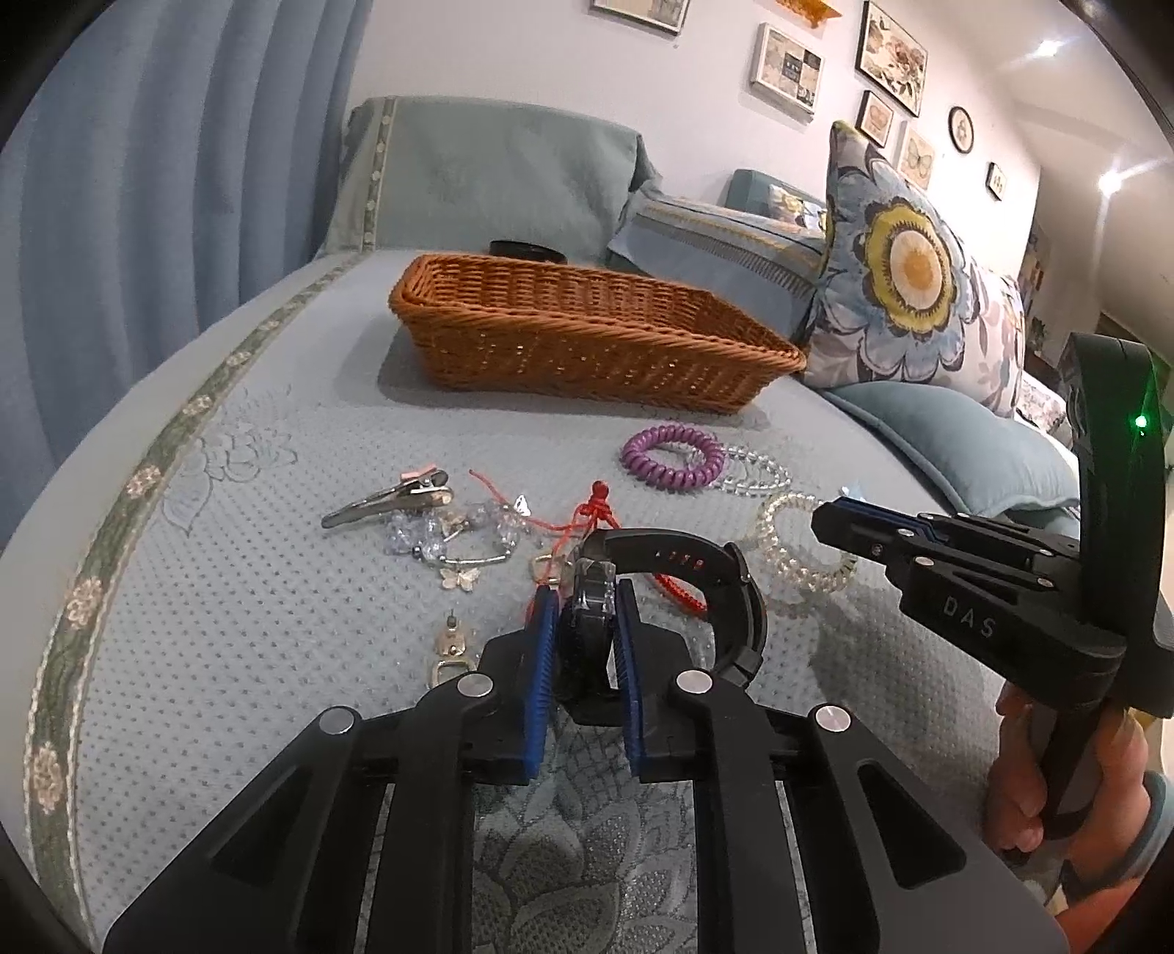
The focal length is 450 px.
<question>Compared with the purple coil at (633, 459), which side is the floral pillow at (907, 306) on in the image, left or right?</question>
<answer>right</answer>
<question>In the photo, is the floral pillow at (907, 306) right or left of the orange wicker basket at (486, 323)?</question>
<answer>right</answer>
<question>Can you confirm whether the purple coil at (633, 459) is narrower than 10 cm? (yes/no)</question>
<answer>Yes</answer>
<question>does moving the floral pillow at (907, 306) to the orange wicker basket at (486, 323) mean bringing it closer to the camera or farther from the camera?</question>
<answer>closer</answer>
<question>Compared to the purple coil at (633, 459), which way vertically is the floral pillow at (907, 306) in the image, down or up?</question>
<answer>up</answer>
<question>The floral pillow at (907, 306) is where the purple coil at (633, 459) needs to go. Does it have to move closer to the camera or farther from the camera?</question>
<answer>farther</answer>
